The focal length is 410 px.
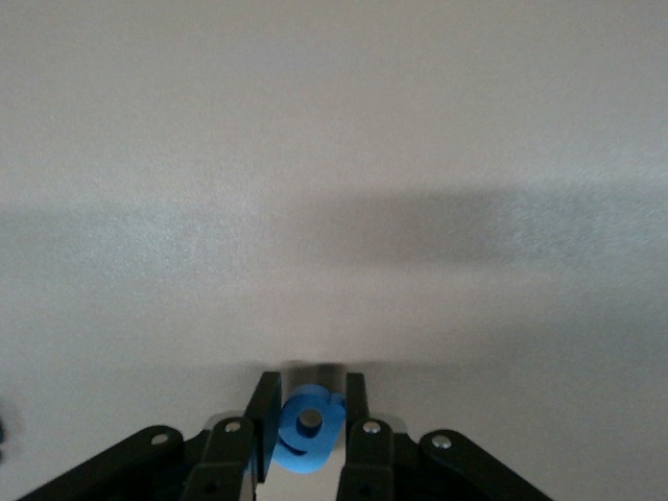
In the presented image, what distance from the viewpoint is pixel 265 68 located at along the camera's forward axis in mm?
162

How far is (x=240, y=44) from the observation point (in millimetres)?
162

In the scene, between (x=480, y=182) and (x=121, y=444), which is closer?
(x=121, y=444)

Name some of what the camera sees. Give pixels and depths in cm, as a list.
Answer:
- light blue letter [310, 426]: 16.0 cm

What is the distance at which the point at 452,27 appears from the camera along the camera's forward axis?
0.158 meters

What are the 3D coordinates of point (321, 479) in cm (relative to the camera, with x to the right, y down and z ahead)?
(-0.7, 9.6, 17.2)

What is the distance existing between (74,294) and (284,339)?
9.2 cm

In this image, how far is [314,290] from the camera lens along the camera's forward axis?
0.167m

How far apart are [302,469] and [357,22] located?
6.91 inches

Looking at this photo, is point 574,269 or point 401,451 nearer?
point 401,451

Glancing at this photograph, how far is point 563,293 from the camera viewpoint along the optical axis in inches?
6.40

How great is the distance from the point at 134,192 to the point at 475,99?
0.472ft

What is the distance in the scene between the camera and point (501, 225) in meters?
0.162

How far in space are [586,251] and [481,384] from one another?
6.8 cm

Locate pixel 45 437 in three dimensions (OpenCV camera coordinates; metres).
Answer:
(-0.129, 0.081, 0.177)

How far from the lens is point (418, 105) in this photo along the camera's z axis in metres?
0.160

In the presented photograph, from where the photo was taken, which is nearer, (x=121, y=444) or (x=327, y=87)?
(x=121, y=444)

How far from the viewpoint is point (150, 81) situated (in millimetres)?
164
